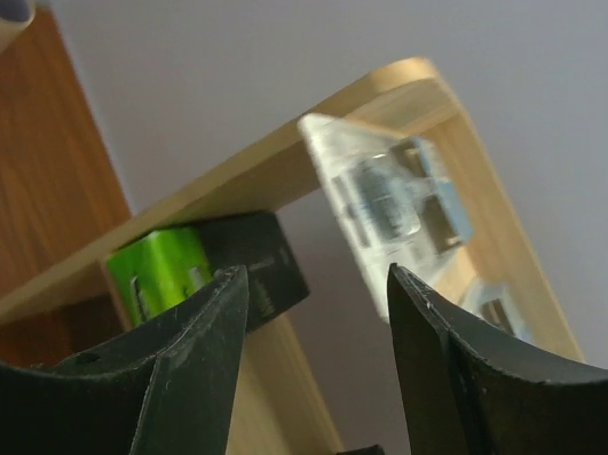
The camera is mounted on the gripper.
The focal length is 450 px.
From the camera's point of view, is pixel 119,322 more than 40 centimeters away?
yes

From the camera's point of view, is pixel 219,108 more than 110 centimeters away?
no

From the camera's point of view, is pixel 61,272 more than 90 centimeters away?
no

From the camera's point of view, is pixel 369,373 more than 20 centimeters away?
yes

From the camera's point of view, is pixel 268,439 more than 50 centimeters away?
no

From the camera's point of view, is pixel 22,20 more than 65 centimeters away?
no

